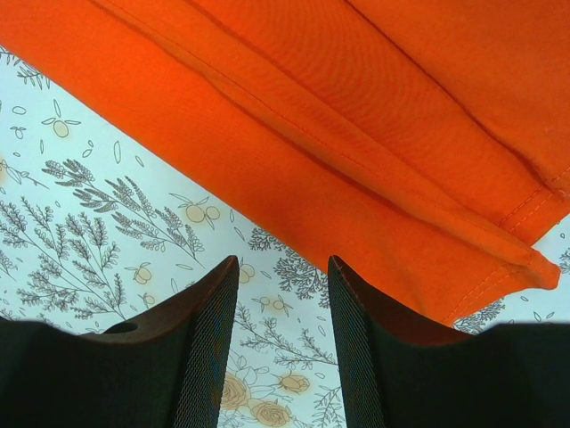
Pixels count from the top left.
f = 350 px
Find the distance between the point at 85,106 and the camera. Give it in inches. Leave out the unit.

7

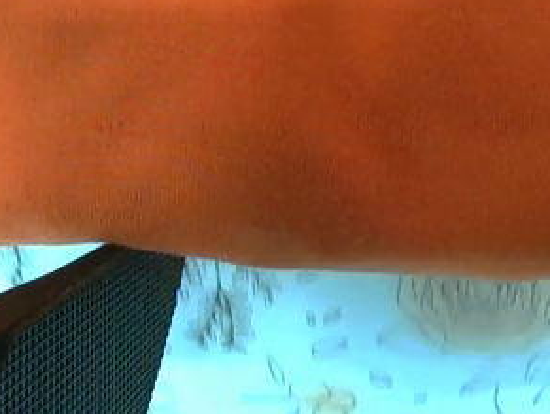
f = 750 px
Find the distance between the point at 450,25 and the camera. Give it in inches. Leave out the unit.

4

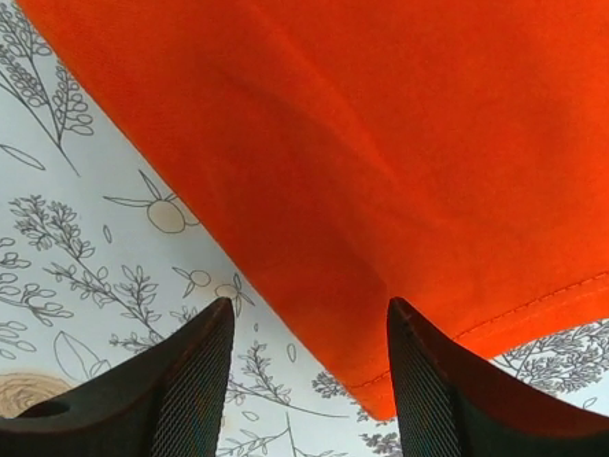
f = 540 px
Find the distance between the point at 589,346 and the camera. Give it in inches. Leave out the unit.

7

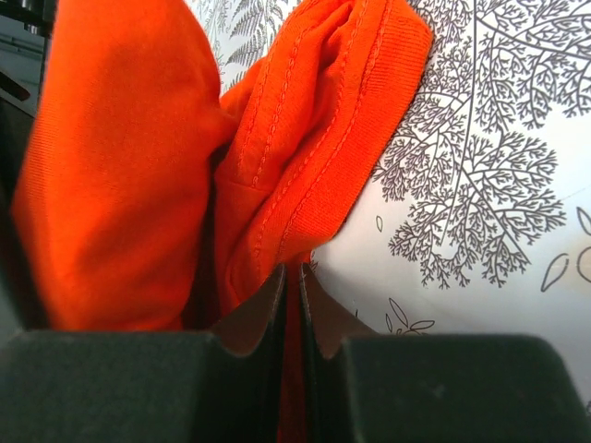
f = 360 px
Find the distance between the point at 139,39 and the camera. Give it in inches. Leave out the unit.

4

